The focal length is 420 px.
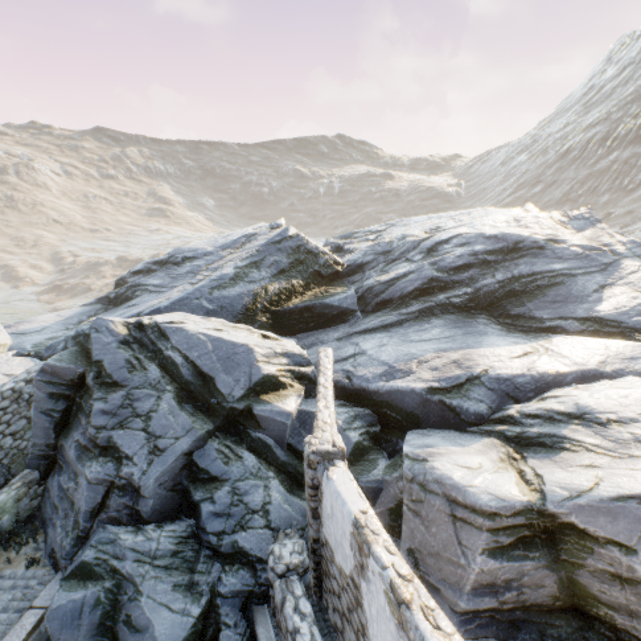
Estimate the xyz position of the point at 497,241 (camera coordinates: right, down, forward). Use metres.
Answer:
(7.45, -3.33, 16.99)

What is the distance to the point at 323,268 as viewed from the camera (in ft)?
60.6

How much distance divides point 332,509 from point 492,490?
3.02 metres

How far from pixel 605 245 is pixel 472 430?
39.0 ft

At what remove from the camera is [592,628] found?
7071 mm

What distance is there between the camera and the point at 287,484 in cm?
1006

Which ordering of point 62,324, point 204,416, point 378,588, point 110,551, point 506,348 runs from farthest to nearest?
point 62,324, point 506,348, point 204,416, point 110,551, point 378,588

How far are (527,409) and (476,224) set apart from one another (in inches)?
461

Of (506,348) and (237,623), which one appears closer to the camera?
(237,623)

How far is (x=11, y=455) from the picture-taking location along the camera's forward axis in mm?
12228

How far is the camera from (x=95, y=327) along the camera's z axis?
1149 centimetres

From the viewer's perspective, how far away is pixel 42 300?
224ft

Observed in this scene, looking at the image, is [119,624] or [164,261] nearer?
[119,624]

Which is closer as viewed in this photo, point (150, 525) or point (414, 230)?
point (150, 525)

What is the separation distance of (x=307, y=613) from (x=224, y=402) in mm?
4830

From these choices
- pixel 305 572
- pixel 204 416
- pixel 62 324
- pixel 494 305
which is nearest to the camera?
pixel 305 572

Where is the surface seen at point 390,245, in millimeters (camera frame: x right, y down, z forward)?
(3401, -3614, 19847)

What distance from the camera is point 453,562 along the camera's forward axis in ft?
25.3

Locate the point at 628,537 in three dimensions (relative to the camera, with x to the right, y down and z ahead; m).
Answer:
(4.87, 3.42, 6.34)

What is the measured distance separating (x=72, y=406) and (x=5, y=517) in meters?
2.76

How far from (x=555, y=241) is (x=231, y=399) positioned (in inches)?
580

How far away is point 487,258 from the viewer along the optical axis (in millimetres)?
16557

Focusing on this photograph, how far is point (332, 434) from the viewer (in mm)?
8178
